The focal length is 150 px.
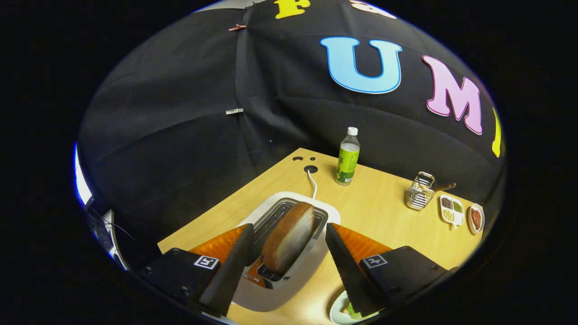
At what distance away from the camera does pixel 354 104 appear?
1.656 ft

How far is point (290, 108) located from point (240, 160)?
41.8cm

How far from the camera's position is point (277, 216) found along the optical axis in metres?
0.189

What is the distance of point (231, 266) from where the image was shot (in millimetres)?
69

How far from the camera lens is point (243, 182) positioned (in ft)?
2.777

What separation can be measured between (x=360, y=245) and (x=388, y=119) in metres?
0.567

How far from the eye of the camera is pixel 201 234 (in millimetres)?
277

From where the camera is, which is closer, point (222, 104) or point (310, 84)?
point (310, 84)

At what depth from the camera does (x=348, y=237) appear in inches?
4.19

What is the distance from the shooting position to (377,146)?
544 mm

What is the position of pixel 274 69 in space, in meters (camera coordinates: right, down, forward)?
(-0.092, -0.565, 0.572)

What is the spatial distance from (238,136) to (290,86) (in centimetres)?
39.8

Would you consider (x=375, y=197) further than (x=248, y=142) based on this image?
No

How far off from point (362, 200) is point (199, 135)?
2.334 feet

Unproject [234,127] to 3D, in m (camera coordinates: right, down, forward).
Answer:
(-0.305, -0.243, 0.702)

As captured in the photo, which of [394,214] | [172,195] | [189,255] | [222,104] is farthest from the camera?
[222,104]

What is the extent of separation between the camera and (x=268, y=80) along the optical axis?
623mm

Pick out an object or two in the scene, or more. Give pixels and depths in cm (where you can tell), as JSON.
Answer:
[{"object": "brown-crusted bread slice", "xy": [289, 243], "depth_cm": 10.9}, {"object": "wire rack", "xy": [421, 191]}, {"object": "white slot toaster", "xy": [289, 271]}, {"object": "divided dish", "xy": [452, 209]}, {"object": "green-labelled bottle", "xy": [347, 156], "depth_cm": 42.4}, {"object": "small bowl", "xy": [476, 218]}]
